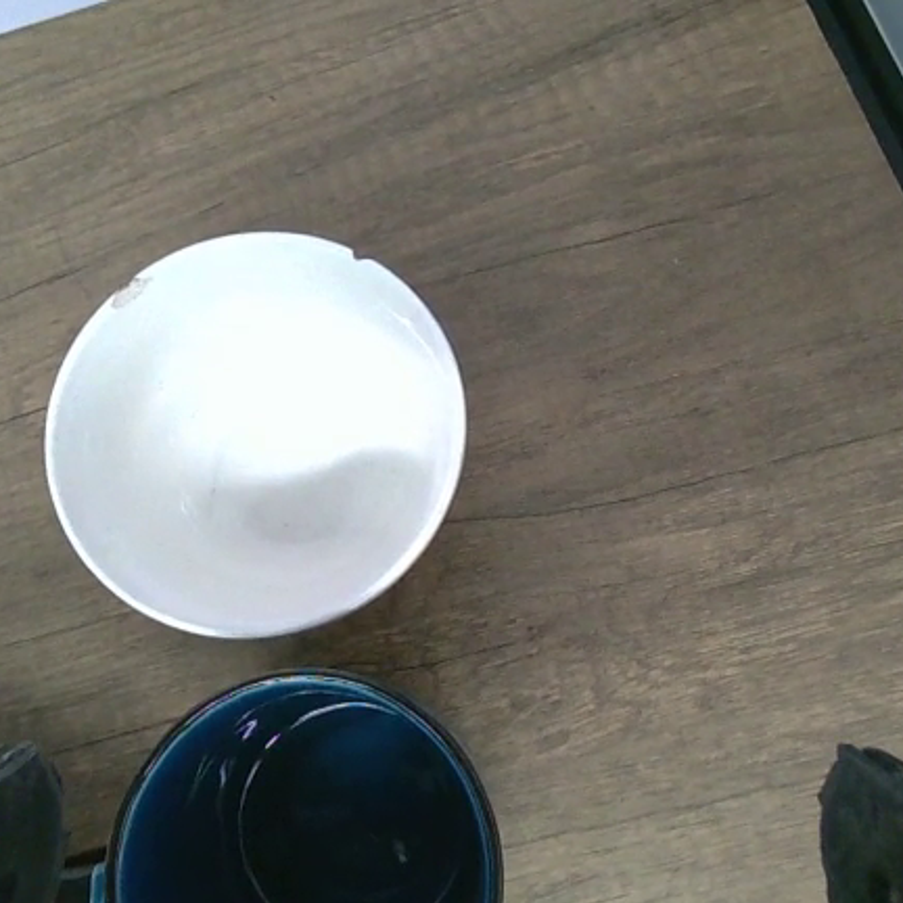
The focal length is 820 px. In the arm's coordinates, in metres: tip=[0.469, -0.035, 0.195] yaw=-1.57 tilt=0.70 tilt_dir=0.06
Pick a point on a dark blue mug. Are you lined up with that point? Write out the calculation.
Dark blue mug: at (304, 851)
Going straight down, the gripper lands at: (459, 760)
Offset right in the picture ≈ -0.050 m
Offset up in the picture ≈ -0.032 m
Picture right, in the arm's axes = (cos(yaw), sin(yaw)) = (cos(-1.57), sin(-1.57)) = (0.001, -1.000)
Picture up, in the arm's axes = (-sin(yaw), cos(yaw)) = (1.000, 0.001)
Move = offset right · picture right + offset up · picture up = -0.050 · (0.001, -1.000) + (-0.032) · (1.000, 0.001) = (-0.032, 0.050) m
New position = tip + move = (0.469, -0.035) + (-0.032, 0.050) = (0.437, 0.015) m
Length of the move = √((-0.032)² + 0.050²) = 0.059 m
Lined up (within 0.02 m)? 0.059 ≥ 0.02, so no
